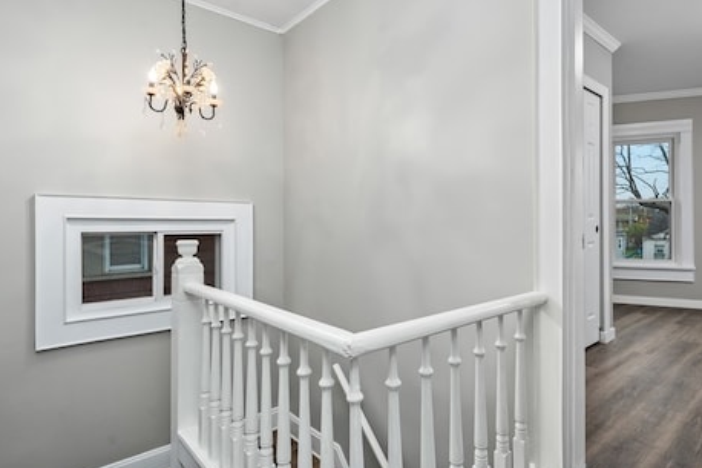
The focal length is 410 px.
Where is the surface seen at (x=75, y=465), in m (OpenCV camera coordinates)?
(-1.51, 1.29, 2.57)

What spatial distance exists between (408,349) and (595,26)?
265cm

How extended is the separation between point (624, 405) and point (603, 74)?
8.04ft

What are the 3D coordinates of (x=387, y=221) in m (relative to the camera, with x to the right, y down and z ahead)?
(0.22, -0.07, 2.33)

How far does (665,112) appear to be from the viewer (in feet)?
14.0

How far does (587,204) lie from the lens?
2.88 metres

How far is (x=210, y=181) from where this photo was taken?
2.96 metres

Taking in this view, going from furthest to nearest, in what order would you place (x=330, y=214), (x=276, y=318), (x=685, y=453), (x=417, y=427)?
(x=330, y=214)
(x=417, y=427)
(x=685, y=453)
(x=276, y=318)

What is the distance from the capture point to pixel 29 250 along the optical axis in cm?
243

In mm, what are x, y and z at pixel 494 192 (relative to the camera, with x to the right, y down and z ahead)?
(618, -177, 1699)

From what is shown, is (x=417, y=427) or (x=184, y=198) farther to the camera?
(x=184, y=198)

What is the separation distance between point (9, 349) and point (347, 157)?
2.05 m

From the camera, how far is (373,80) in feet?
7.80

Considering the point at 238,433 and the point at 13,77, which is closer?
the point at 238,433

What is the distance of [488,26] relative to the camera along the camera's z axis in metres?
1.70

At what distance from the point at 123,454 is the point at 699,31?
16.1 feet

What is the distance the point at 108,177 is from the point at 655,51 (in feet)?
13.8

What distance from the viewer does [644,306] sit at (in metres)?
4.47

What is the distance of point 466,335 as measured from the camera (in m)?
1.84

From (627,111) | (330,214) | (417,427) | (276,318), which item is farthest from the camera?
(627,111)

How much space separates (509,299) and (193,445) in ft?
5.53

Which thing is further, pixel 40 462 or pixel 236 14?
pixel 236 14

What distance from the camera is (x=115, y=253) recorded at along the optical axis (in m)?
2.75
